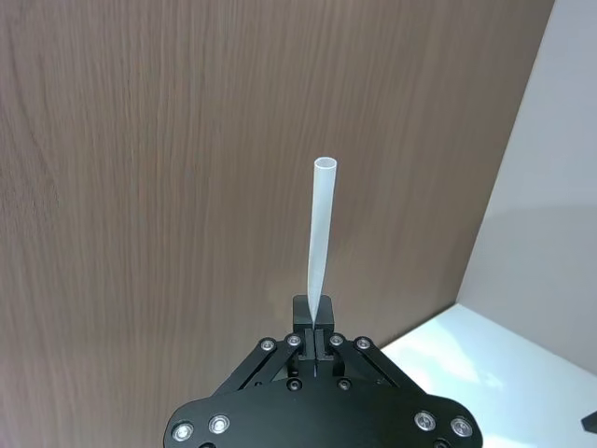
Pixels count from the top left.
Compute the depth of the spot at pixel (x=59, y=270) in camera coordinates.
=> 22.7 cm.
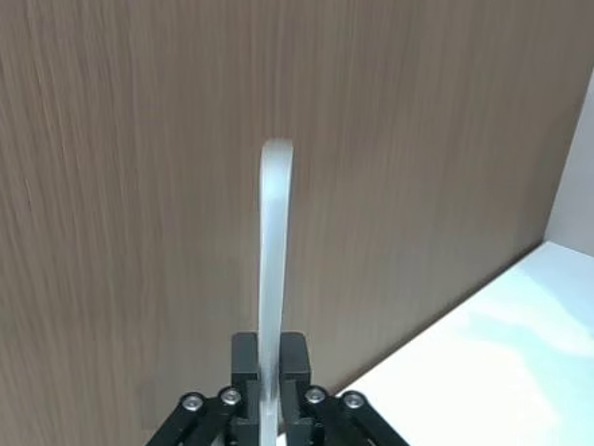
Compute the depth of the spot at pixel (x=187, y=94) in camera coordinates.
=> 23.7 cm.
